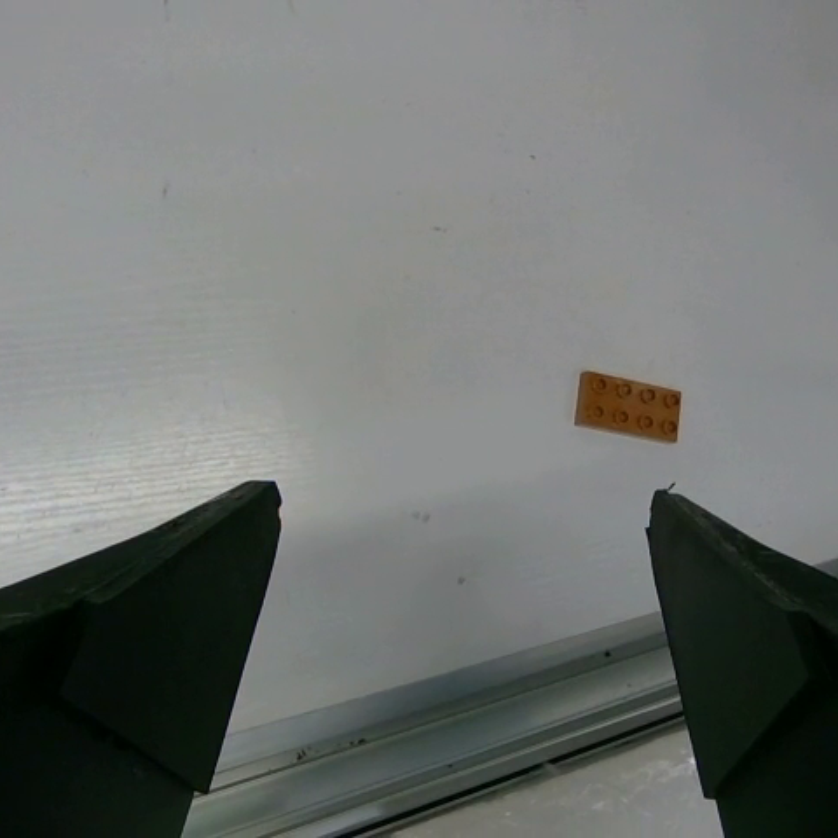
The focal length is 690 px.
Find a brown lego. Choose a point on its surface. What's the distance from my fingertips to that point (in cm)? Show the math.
Where the fingertips would meet: at (459, 502), depth ≈ 14.9 cm
Brown lego: at (620, 405), depth ≈ 40.1 cm
Forward = object depth - fingertip depth = 40.1 - 14.9 = 25.2 cm
Right of the fingertips ≈ 8.4 cm
Down from the fingertips ≈ -2.8 cm
Distance = √(forward² + right² + down²) = √(25.2² + 8.4² + (-2.8)²) = 26.7 cm
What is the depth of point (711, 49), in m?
0.46
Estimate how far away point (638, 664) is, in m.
0.40
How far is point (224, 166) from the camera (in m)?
0.35
